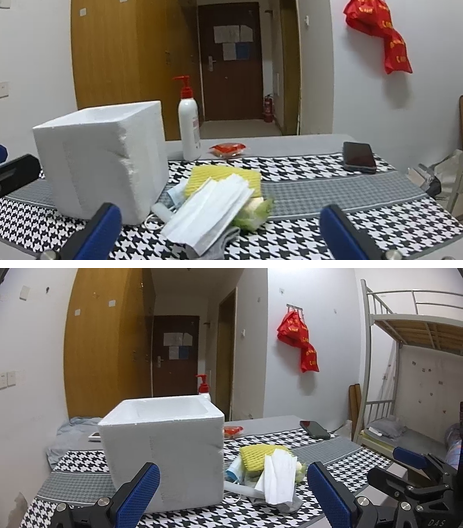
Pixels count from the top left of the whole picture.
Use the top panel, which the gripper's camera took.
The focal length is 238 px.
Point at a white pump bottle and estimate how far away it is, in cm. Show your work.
Pixel: (188, 128)
Opposite edges: (185, 76), (192, 160)
Size in the image = sqrt((192 - 185)**2 + (160 - 76)**2) = 84 px
Actual size ~ 19.8 cm
Depth = focal length * actual size / size in the image = 238 * 19.8 / 84 = 56.1 cm
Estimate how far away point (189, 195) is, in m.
0.340
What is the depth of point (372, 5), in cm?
103.9
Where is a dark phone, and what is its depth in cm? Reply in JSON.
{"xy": [359, 157], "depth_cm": 47.6}
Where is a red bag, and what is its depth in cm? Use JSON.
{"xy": [378, 28], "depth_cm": 109.1}
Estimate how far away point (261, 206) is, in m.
0.302
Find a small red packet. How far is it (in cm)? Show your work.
Pixel: (227, 149)
Opposite edges: (211, 152), (245, 148)
Size in the image = sqrt((245 - 211)**2 + (152 - 148)**2) = 34 px
Actual size ~ 8.7 cm
Depth = focal length * actual size / size in the image = 238 * 8.7 / 34 = 60.9 cm
